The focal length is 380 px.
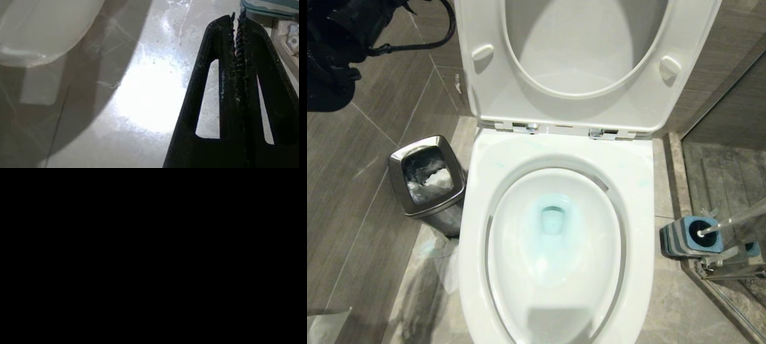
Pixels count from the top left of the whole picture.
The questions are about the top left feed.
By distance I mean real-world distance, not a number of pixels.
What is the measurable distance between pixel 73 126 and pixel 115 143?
0.08m

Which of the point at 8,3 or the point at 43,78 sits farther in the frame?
the point at 43,78

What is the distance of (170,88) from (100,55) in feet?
0.46

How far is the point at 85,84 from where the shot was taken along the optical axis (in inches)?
27.05

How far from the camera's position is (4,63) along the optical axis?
68.0 cm

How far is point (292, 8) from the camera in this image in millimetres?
562

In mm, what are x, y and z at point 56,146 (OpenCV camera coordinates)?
(-157, 106, 676)

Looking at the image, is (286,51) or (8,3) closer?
(8,3)

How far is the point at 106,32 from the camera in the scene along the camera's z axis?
696mm

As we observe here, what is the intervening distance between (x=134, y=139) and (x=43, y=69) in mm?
207

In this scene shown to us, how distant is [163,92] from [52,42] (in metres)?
0.21

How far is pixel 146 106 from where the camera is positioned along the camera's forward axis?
2.207 feet

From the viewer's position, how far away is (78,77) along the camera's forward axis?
2.263 feet

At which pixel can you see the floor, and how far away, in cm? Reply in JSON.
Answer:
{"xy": [149, 69], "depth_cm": 68.0}

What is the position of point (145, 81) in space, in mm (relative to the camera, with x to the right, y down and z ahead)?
(-7, -5, 678)

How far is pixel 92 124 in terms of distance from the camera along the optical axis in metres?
0.68

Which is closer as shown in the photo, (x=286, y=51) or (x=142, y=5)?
(x=286, y=51)

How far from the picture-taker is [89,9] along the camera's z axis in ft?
2.20
